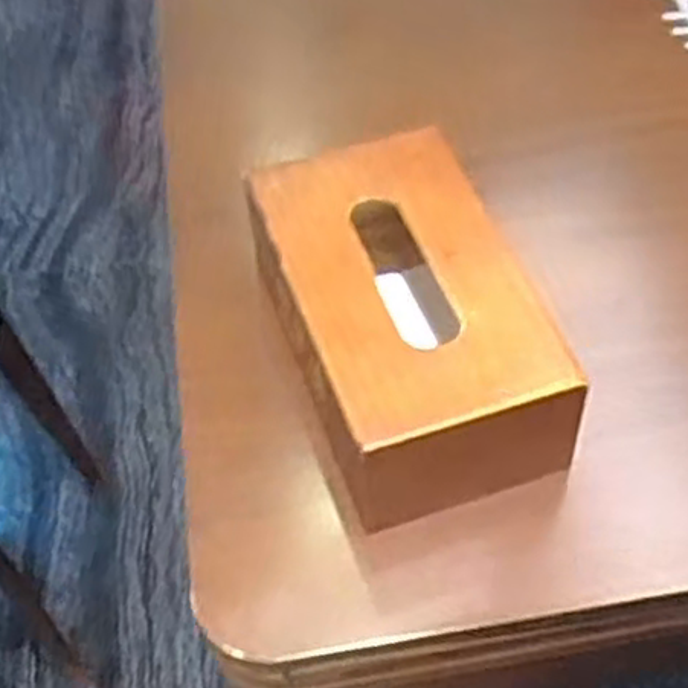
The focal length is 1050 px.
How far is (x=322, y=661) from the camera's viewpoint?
0.542 metres

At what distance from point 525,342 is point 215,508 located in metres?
0.198

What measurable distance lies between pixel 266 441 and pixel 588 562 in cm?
20.3

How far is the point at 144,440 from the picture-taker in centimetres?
150.2

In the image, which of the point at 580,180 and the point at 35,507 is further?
the point at 35,507

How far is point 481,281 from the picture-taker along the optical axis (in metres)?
0.582

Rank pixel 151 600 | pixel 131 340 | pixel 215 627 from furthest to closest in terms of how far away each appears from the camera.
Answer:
1. pixel 131 340
2. pixel 151 600
3. pixel 215 627

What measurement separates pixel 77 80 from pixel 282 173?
63.95 inches

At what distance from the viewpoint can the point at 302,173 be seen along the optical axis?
24.82 inches

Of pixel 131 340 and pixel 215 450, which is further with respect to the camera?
pixel 131 340

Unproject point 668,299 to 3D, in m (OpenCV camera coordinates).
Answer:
(0.211, -0.029, 0.670)

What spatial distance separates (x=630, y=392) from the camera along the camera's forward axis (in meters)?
0.624

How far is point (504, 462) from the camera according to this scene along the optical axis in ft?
1.958

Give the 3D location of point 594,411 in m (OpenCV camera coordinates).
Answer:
(0.150, 0.040, 0.616)

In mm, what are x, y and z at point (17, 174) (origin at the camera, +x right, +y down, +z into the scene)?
(-545, -281, 1858)

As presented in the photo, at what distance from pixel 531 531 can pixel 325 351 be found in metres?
0.154

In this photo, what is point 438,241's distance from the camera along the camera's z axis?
0.603 meters

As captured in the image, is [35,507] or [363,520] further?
[35,507]

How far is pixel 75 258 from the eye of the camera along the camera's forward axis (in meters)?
1.779

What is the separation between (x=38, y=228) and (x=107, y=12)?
65.1cm

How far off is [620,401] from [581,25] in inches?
16.18

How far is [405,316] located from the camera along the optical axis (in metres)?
0.665

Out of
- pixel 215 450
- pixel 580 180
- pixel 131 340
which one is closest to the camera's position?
pixel 215 450
